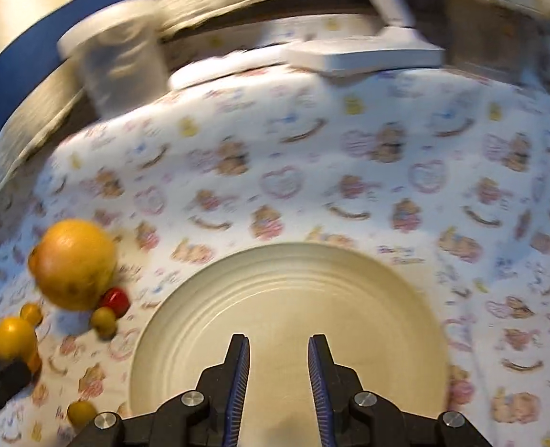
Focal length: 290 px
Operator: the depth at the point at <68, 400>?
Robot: 0.163 meters
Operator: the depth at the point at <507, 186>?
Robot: 0.208 meters
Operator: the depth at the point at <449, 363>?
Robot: 0.148 meters
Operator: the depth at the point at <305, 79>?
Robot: 0.205 meters
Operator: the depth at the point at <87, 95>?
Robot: 0.254 meters
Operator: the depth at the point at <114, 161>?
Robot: 0.249 meters
